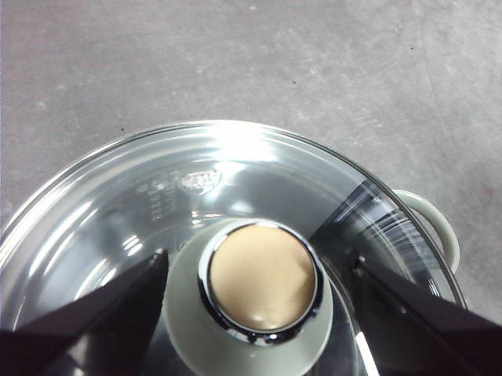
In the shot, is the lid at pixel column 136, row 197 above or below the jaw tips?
above
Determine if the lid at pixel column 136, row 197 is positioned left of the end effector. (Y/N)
Y
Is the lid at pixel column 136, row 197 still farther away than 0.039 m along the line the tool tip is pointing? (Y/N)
Y
